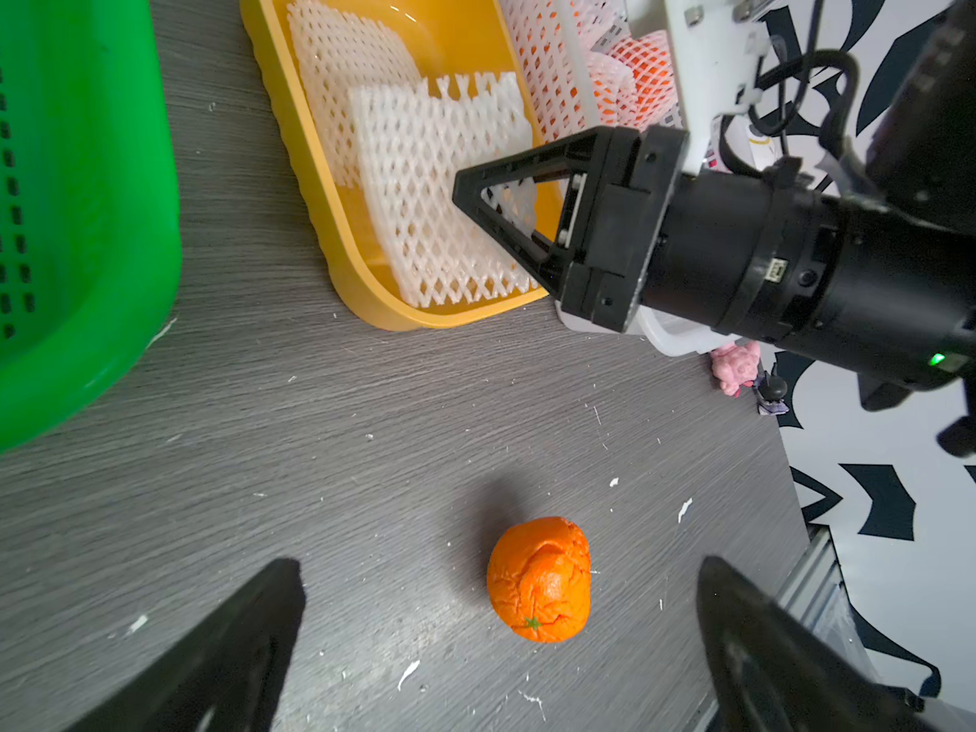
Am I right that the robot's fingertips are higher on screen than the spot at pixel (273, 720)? Yes.
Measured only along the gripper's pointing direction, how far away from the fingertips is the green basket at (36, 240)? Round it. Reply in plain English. 11 centimetres from the fingertips.
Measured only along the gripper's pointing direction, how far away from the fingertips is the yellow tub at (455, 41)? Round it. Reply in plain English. 30 centimetres from the fingertips.
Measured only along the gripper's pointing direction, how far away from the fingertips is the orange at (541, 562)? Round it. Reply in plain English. 9 centimetres from the fingertips.
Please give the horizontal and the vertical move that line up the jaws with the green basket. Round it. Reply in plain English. Correction is 19 centimetres to the left and 5 centimetres up.
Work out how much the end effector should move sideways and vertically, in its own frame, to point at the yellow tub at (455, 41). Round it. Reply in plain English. To center the yellow tub at (455, 41) on the tool axis, the gripper moves 2 centimetres to the left and 14 centimetres up.
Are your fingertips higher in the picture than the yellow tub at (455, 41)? No.
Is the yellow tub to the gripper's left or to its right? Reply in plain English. From what I can see, left.
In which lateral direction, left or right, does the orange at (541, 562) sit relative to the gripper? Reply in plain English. right
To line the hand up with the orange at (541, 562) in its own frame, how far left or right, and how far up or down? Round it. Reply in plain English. The in-plane displacement from the gripper axis to the orange at (541, 562) amounts to 3 centimetres to the right and 12 centimetres down.
